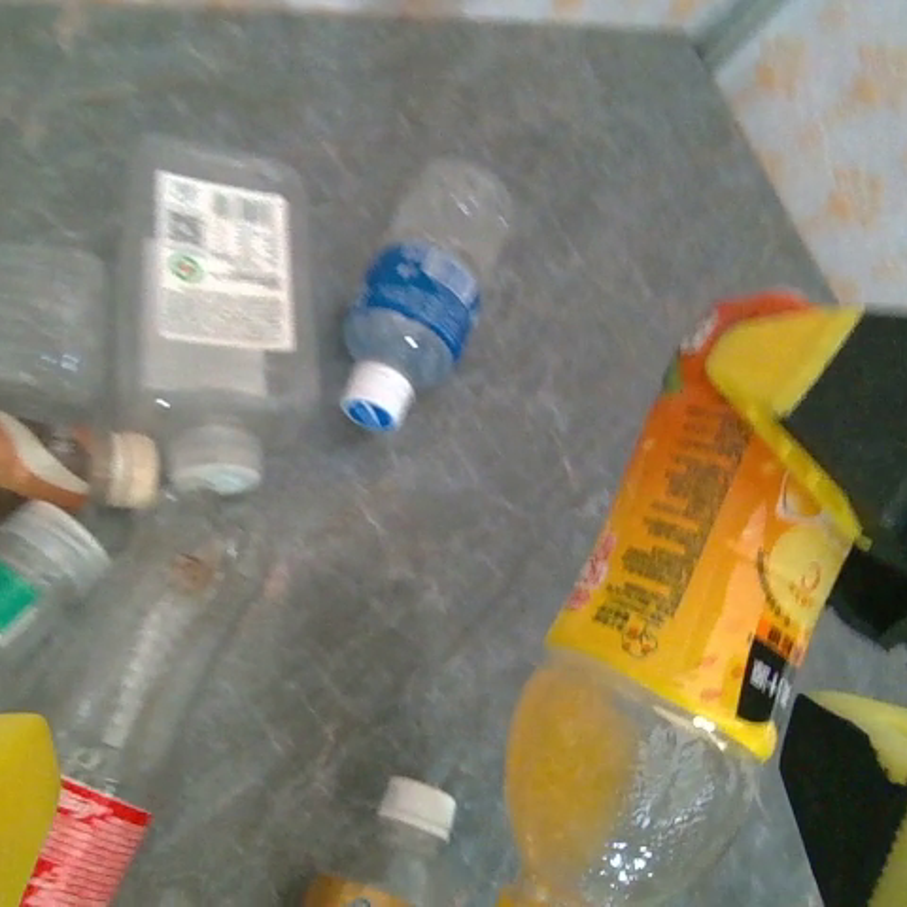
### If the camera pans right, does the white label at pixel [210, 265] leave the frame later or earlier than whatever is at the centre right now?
earlier

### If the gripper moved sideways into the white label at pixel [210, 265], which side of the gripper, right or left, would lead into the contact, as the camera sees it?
left

